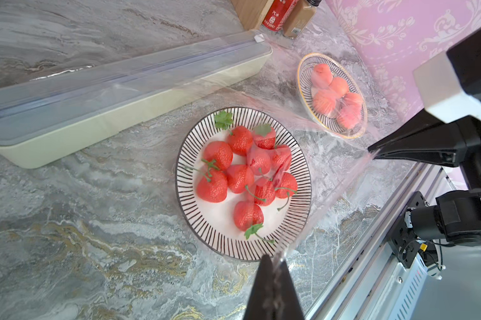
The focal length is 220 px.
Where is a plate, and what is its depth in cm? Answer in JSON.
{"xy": [208, 217], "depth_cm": 27.2}
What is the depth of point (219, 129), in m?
0.32
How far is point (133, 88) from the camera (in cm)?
24.3
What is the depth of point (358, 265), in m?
0.39
